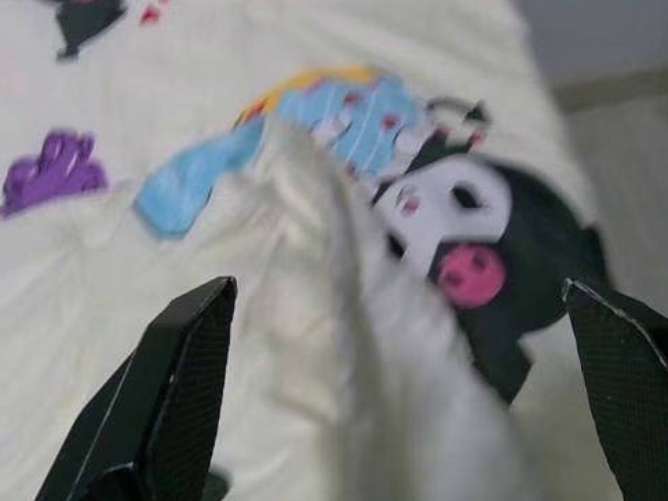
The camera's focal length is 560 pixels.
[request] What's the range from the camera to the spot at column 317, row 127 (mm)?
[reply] 420
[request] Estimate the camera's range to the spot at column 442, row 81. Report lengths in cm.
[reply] 43.9
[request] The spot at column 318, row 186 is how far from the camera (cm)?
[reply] 28.4
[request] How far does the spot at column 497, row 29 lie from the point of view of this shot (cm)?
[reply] 47.5
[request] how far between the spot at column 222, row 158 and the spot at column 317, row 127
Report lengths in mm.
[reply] 132
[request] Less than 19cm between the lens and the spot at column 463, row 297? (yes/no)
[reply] no
